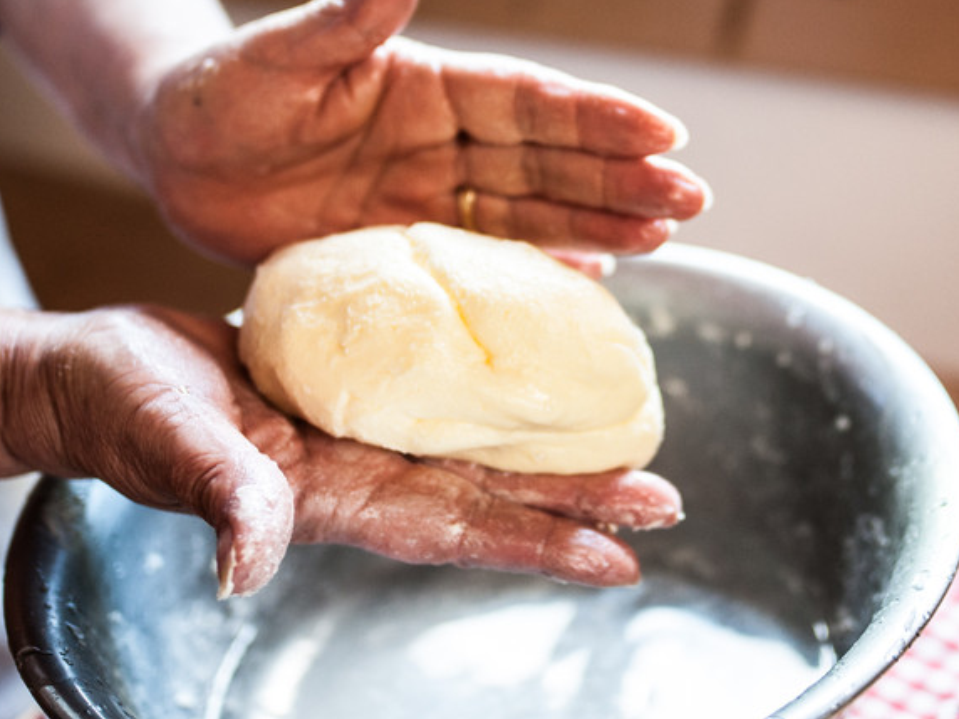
distance camera the dough ball
Measure in cm. Just the number.
36.3
What would a ruler say the dough ball is, lengthwise in cm? Just the number.
11.5
